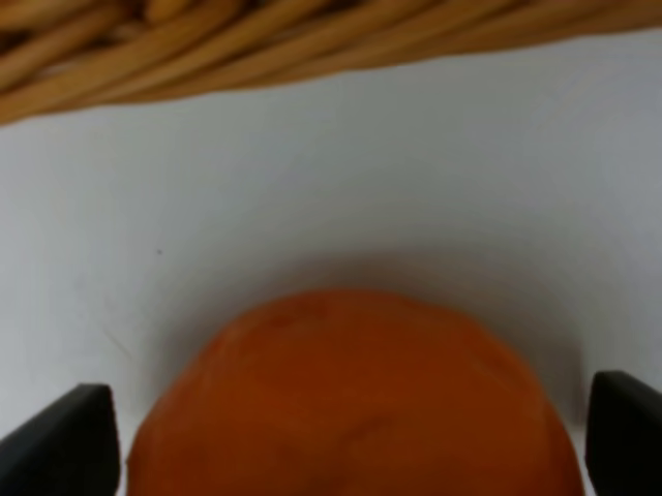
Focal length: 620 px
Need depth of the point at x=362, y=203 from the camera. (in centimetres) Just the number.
13.3
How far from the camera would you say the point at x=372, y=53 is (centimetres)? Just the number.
12.3
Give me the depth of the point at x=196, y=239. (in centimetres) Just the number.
13.5
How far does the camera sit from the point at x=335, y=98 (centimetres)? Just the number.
13.1
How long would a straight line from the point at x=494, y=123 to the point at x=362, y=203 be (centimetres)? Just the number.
3.2
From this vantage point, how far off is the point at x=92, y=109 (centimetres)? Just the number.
13.3
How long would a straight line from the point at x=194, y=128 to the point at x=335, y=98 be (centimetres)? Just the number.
3.0
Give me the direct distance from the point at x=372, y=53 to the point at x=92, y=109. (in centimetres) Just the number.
6.0
